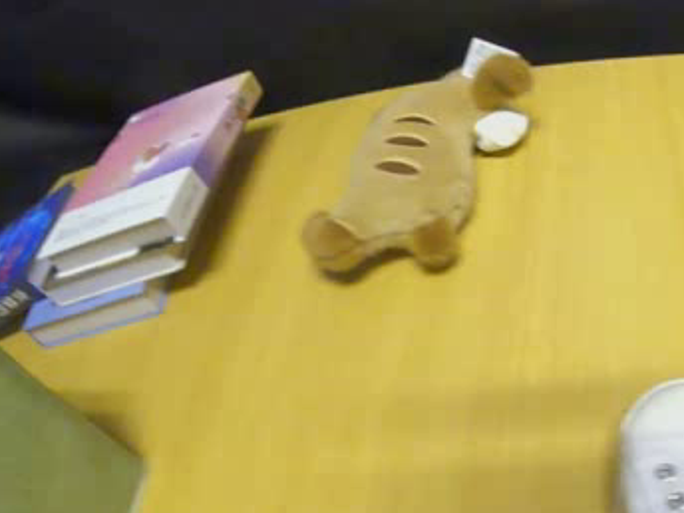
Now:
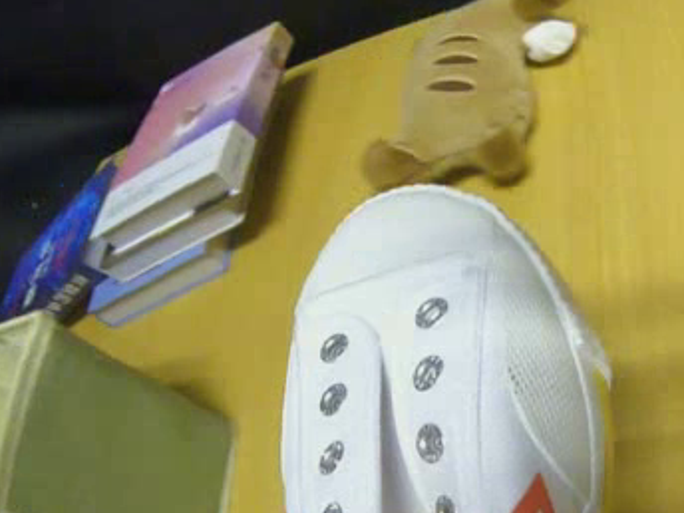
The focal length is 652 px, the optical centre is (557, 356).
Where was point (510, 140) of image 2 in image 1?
[443, 228]
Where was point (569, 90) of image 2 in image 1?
[510, 183]
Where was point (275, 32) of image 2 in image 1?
[245, 82]
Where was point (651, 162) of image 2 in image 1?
[572, 262]
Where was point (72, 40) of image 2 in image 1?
[60, 51]
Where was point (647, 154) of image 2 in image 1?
[570, 254]
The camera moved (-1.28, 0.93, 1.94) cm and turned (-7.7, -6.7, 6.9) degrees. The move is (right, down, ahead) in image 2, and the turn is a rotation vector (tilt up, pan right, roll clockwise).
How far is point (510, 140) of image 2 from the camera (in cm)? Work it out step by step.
Same point in image 1: (443, 228)
Lens distortion: too large to triangulate
Estimated depth ~ 40.8 cm
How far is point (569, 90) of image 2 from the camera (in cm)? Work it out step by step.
Same point in image 1: (510, 183)
Lens distortion: too large to triangulate
Estimated depth ~ 47.1 cm
